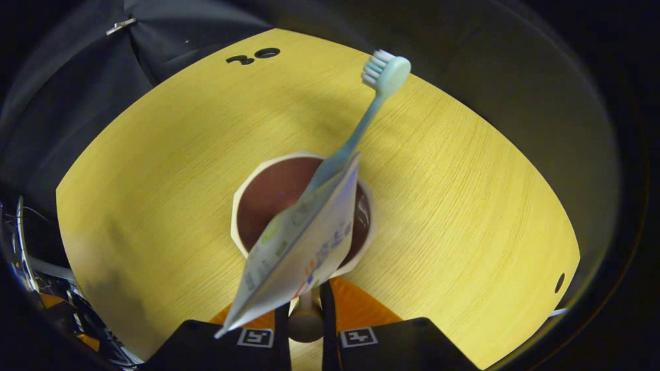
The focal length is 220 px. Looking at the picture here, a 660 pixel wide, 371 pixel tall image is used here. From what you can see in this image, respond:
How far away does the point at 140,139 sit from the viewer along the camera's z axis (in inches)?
10.46

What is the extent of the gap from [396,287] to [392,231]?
71 millimetres

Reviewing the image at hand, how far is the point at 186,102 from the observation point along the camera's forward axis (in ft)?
1.001

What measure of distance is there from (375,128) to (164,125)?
361mm

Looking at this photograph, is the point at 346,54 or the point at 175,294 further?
the point at 346,54

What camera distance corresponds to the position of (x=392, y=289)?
0.194 metres

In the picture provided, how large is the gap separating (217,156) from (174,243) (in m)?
0.145

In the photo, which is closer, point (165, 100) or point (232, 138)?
point (232, 138)

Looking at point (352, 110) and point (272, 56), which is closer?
point (352, 110)

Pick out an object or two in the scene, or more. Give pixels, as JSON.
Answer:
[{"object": "soft toothpaste", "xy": [302, 246]}]

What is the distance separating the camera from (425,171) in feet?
0.840

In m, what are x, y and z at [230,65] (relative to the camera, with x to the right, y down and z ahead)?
(-0.211, -0.303, 0.359)

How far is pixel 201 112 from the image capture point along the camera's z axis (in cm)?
29.2

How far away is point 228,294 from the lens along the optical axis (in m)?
0.183

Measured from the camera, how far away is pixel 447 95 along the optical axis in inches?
12.62

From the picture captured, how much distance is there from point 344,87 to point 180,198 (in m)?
0.315

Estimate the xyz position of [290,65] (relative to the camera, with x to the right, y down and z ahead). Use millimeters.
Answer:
(-71, -267, 349)

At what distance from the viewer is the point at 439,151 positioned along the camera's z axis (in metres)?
0.271
